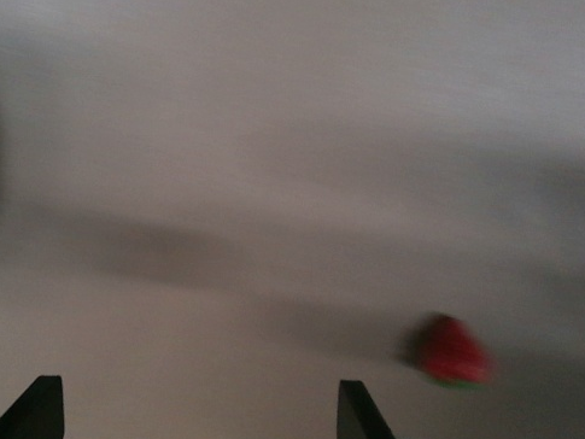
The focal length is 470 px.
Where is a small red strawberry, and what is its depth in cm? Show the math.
Position in the image: (450, 356)
Edges: (433, 378), (473, 338)
Size in pixels = √((473 - 433)² + (378 - 338)²) = 57 px
Physical size ≈ 3.1 cm
Distance = focal length · physical size / size in pixels = 470 · 3.1 / 57 = 25.6 cm
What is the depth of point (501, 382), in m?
0.274
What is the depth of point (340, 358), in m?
0.275
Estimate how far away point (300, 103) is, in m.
0.231
